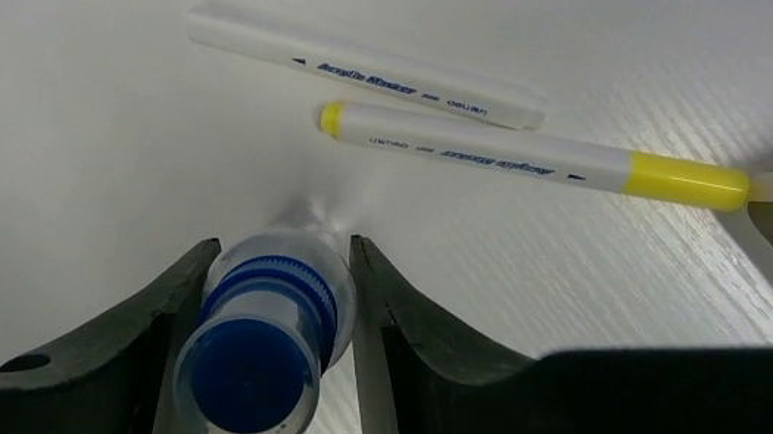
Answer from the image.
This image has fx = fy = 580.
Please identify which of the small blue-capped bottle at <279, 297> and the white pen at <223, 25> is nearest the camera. That's the small blue-capped bottle.
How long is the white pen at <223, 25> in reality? Probably 12.3 centimeters.
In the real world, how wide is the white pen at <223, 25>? About 1.3 centimeters.
